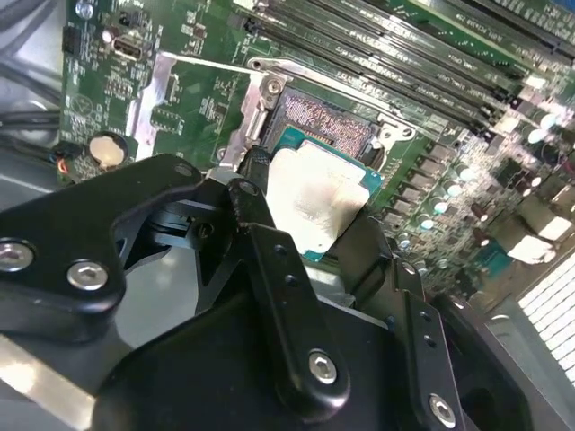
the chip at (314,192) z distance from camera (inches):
5.6
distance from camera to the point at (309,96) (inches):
7.6
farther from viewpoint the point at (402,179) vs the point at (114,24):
point at (402,179)
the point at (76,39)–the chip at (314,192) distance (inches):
5.8
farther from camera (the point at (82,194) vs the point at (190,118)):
point at (190,118)
